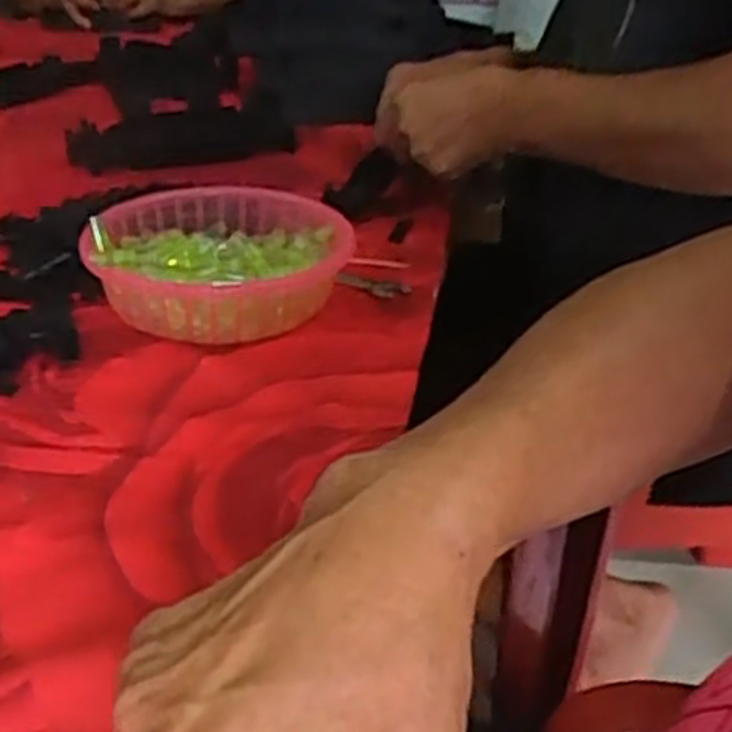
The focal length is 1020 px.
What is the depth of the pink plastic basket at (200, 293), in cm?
66.4
